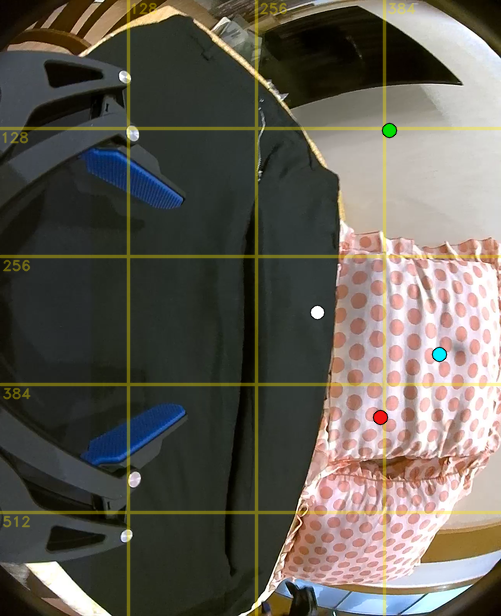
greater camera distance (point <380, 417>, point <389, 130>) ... Point <389, 130>.
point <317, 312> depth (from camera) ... 31.3 cm.
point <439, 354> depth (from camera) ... 32.6 cm.
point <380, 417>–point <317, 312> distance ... 25.0 cm.
